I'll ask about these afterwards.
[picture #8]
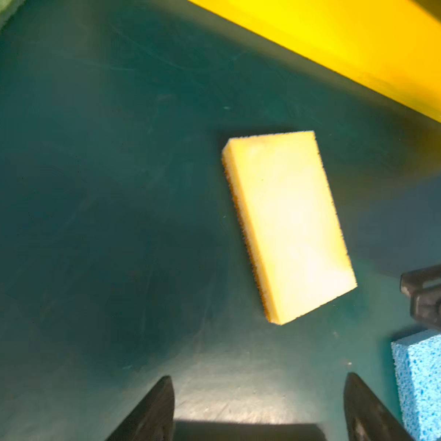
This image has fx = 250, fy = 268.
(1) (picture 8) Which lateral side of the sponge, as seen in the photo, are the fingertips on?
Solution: left
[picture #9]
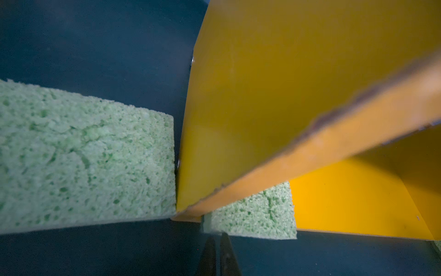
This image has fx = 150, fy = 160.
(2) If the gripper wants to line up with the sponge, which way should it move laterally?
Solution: left
